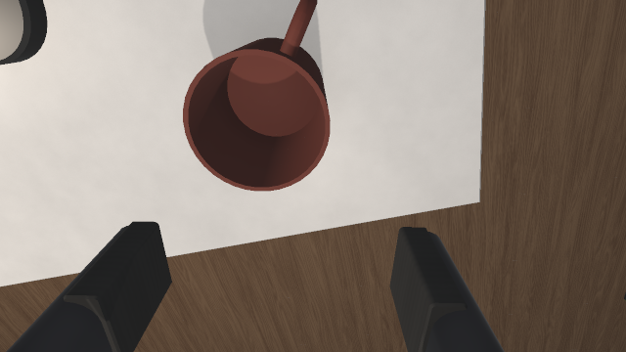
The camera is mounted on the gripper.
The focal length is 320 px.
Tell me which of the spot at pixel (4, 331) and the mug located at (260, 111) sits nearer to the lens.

the mug located at (260, 111)

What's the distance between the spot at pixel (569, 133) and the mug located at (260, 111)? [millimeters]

1233 millimeters

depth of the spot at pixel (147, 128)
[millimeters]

298 millimeters

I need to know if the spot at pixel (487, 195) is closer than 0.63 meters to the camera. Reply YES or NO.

NO

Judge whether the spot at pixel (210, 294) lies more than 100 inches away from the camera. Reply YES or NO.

NO

